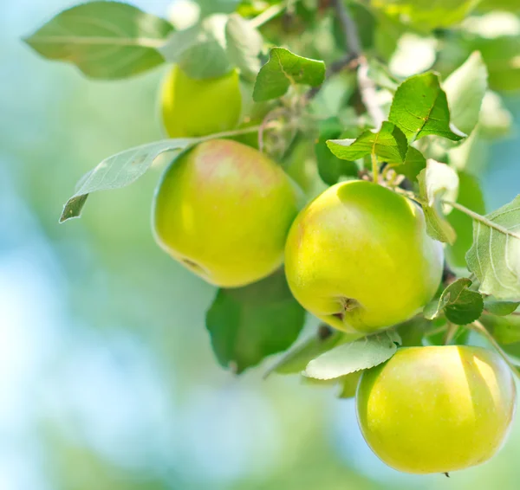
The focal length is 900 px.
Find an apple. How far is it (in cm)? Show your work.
Location: (436, 408)
Opposite edges: (358, 420), (514, 396)
Span in pixels = √((514 - 358)² + (420 - 396)²) = 158 px
Real span ≈ 6.9 cm
Depth = focal length · real span / span in pixels = 900 · 6.9 / 158 = 39.3 cm
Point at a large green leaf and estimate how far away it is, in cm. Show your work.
Location: (119, 172)
Opposite edges: (60, 219), (198, 139)
Span in pixels = √((198 - 60)² + (219 - 139)²) = 160 px
Real span ≈ 7.4 cm
Depth = focal length · real span / span in pixels = 900 · 7.4 / 160 = 41.6 cm
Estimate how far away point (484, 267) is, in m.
0.388
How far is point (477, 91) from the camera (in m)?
0.461
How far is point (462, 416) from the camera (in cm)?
38.8
